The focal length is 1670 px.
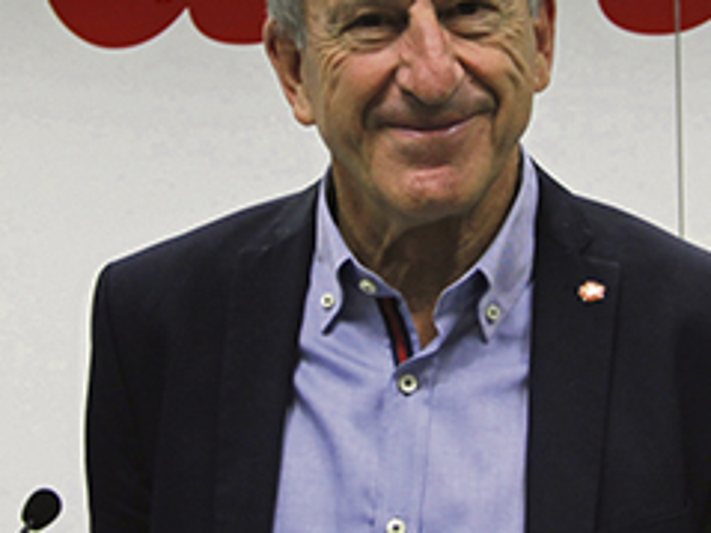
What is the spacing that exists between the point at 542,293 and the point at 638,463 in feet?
0.54

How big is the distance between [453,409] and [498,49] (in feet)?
0.94

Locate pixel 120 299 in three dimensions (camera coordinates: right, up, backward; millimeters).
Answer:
(-207, -29, -1469)

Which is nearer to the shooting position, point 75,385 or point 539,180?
point 539,180

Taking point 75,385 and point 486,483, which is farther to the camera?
point 75,385

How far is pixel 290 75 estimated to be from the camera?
1.41 m

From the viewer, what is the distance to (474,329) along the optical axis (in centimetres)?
137

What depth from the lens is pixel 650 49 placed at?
3.55m

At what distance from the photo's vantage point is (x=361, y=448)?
1.34 meters

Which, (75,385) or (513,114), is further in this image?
(75,385)

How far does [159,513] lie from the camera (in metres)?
1.37

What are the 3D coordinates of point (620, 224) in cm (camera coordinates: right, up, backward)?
(22, 3, -141)

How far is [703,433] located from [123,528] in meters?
0.52

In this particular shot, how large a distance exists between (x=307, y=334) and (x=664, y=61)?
2302 millimetres

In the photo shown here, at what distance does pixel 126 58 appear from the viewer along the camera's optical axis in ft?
11.7

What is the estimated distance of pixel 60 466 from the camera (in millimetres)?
3525

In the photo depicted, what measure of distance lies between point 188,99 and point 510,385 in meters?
2.32

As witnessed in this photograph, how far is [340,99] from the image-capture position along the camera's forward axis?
1.32 m

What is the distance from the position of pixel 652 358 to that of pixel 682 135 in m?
2.31

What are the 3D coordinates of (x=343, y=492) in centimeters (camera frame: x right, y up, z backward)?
(-1, -18, -133)

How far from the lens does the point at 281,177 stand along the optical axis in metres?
3.56
